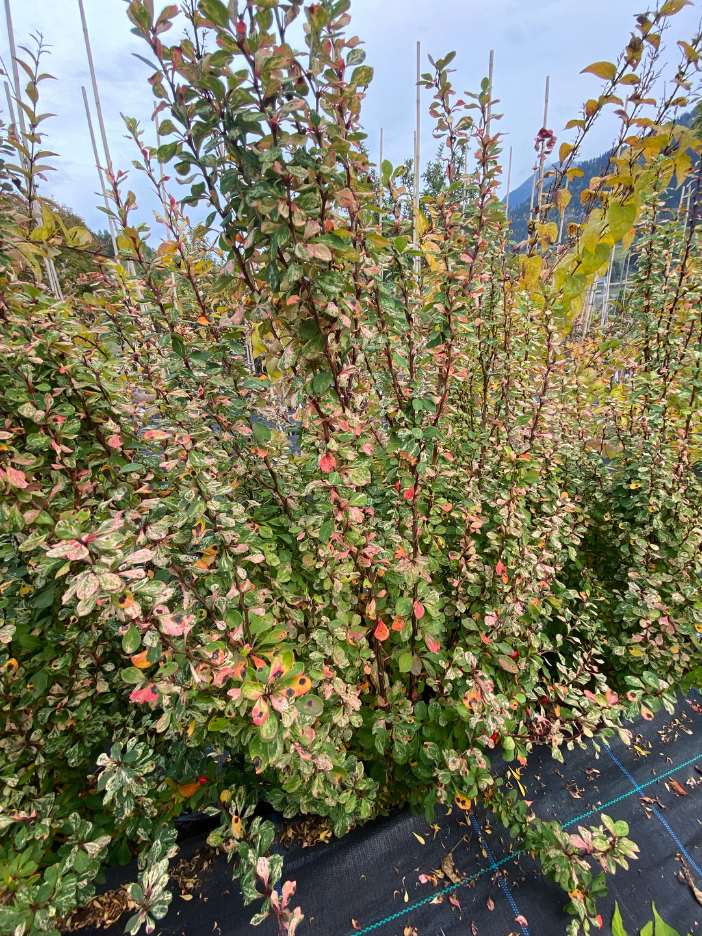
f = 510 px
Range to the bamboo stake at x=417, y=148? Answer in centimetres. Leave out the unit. 150.9
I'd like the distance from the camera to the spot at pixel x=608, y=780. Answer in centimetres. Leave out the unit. 84.3
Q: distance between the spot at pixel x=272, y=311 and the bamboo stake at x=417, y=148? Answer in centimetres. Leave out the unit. 125.5
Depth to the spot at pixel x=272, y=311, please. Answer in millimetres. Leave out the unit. 562
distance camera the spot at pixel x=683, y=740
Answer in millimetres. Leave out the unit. 899
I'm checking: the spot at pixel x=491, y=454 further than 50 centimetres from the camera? yes
